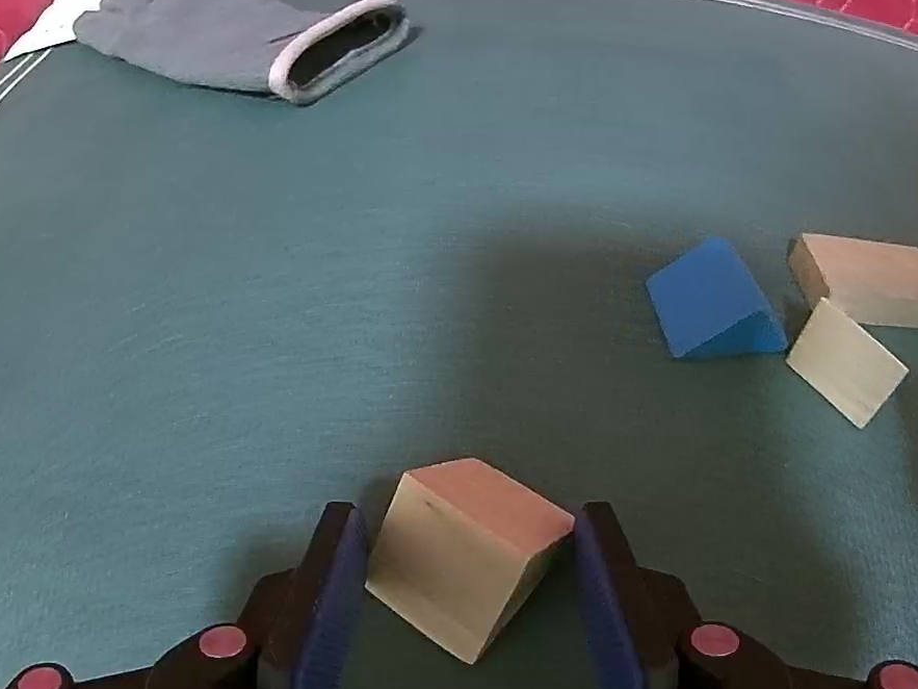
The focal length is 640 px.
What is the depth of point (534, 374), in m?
0.16
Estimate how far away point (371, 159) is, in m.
0.22
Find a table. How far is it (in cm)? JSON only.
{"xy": [159, 348], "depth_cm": 16.1}
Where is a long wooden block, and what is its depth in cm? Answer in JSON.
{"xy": [876, 280], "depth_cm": 17.3}
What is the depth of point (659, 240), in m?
0.20
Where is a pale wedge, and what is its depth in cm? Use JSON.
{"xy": [845, 363], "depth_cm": 14.9}
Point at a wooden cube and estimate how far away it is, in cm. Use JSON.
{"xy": [471, 558], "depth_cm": 11.2}
